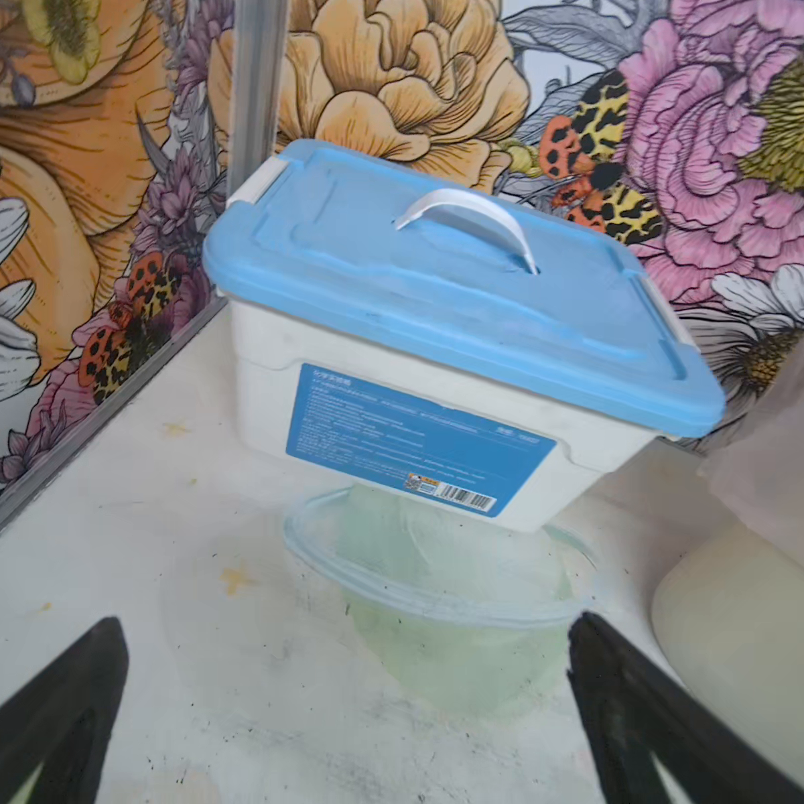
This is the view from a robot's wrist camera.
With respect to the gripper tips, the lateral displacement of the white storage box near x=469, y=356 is 0.063 metres right.
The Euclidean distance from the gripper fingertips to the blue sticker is 0.243 metres.
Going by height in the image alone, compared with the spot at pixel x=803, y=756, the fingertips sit higher.
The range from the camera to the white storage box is 0.247 metres.
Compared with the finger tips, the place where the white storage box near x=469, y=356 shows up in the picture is higher.
